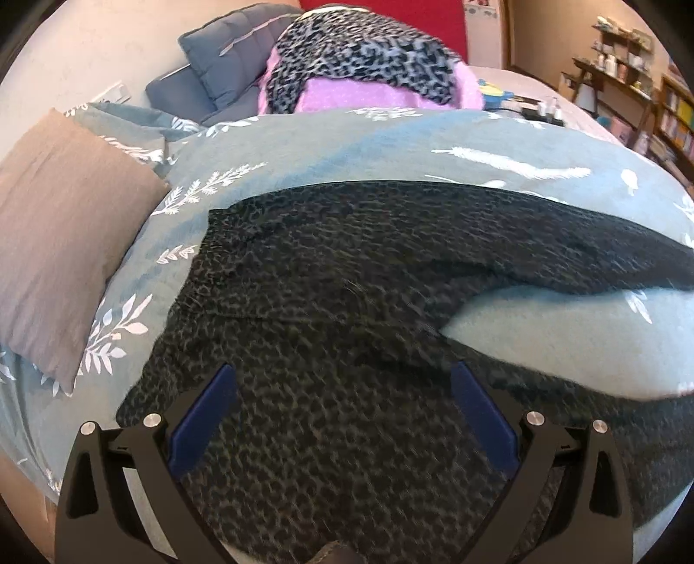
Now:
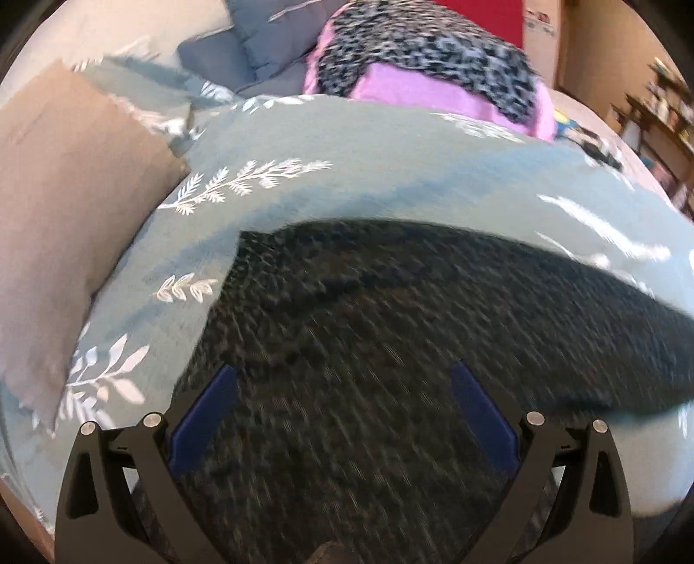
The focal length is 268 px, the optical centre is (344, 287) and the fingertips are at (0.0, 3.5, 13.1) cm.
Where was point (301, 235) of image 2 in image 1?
[248, 206]
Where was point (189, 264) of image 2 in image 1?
[178, 239]
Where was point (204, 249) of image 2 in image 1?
[188, 228]
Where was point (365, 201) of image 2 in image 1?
[288, 179]
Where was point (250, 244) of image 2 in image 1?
[215, 215]
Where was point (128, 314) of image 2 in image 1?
[135, 279]
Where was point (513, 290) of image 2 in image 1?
[395, 211]
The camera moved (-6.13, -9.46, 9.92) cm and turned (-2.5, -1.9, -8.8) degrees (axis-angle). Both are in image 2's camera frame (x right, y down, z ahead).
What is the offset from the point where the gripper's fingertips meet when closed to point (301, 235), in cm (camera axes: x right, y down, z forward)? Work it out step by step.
In image 1: (248, 206)
Lens distortion: too large to triangulate
Depth ~ 22.5 cm
Right of the camera = (x - centre x) * depth / focal length = (301 - 344) * 22.5 / 268 = -3.6 cm
Down from the camera = (y - centre y) * depth / focal length = (235 - 287) * 22.5 / 268 = -4.4 cm
From the fingertips = (right, down, depth) - fingertips = (-3.6, -4.4, 22.5) - (0.0, 3.5, 13.1) = (-3.6, -7.9, 9.4) cm
Would closing now pinch that exact spot? no
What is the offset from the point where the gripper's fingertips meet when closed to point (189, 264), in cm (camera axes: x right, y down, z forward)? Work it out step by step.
In image 1: (178, 239)
Lens distortion: too large to triangulate
Depth ~ 23.6 cm
Right of the camera ~ -15.5 cm
Down from the camera ~ -2.2 cm
From the fingertips = (right, down, depth) - fingertips = (-15.5, -2.2, 23.6) - (0.0, 3.5, 13.1) = (-15.5, -5.7, 10.5) cm
Would closing now pinch that exact spot? no
